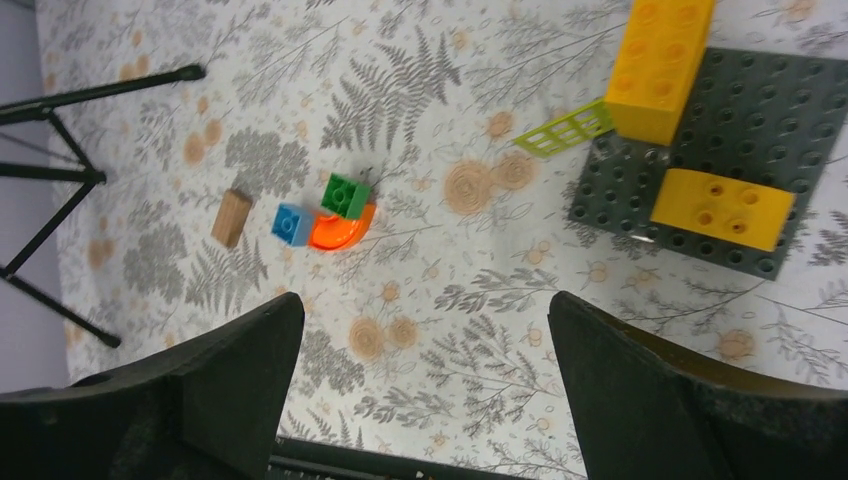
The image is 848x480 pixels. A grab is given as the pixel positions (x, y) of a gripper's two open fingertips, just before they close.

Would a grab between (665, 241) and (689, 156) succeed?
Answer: No

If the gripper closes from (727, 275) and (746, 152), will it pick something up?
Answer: Yes

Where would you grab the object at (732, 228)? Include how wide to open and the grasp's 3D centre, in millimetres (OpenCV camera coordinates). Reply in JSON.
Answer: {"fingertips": [[698, 251], [732, 163]], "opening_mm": 54, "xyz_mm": [170, -22, 253]}

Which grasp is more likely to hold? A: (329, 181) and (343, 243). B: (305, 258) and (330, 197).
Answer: B

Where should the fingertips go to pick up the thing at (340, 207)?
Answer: [[301, 189], [331, 269]]

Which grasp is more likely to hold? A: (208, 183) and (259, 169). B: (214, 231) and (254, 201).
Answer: B

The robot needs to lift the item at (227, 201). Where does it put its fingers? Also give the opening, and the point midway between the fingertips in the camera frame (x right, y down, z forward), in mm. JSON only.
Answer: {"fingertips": [[217, 202], [252, 233]], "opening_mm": 69, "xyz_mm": [-219, -31, 487]}

